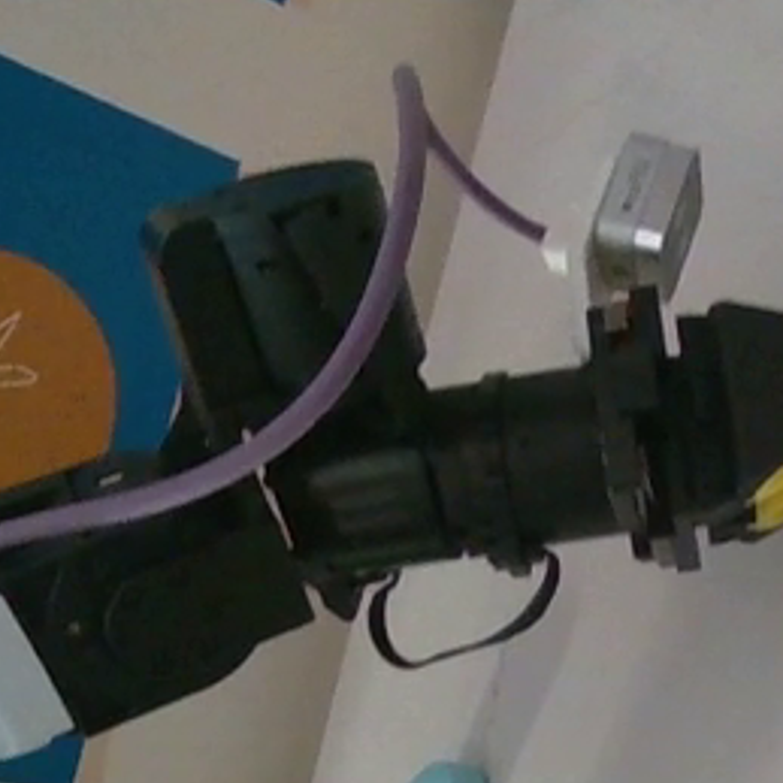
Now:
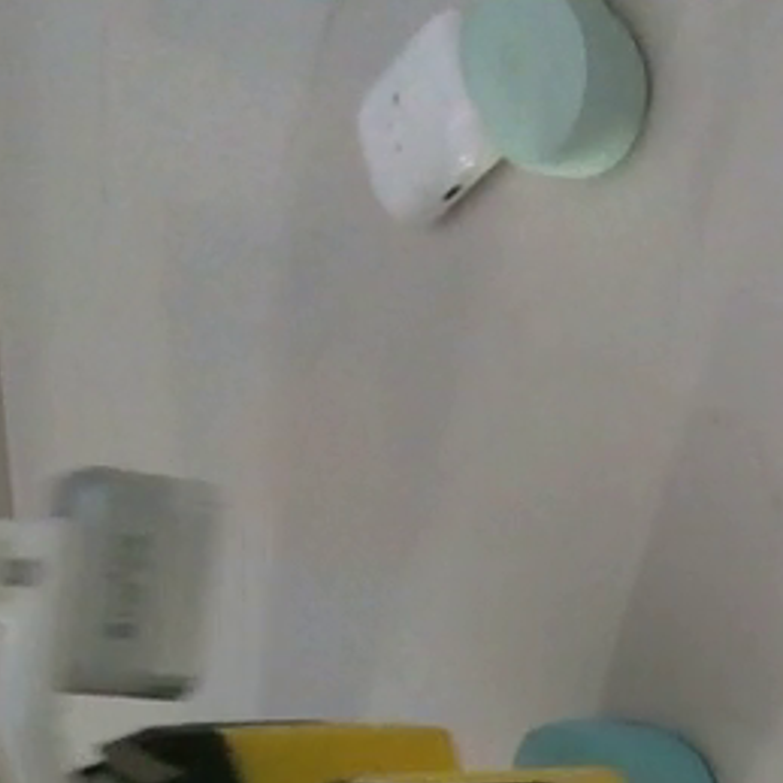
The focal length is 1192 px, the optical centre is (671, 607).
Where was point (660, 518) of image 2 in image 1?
out of view
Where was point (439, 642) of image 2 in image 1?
out of view
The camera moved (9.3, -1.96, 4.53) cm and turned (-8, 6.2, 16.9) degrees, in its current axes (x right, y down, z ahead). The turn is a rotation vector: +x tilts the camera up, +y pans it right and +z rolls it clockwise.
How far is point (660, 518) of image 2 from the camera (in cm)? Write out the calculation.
Match in image 1: out of view, so can't triangulate
Estimated depth ≈ 30.6 cm
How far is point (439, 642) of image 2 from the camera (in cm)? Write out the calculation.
Match in image 1: out of view, so can't triangulate
Estimated depth ≈ 38.3 cm
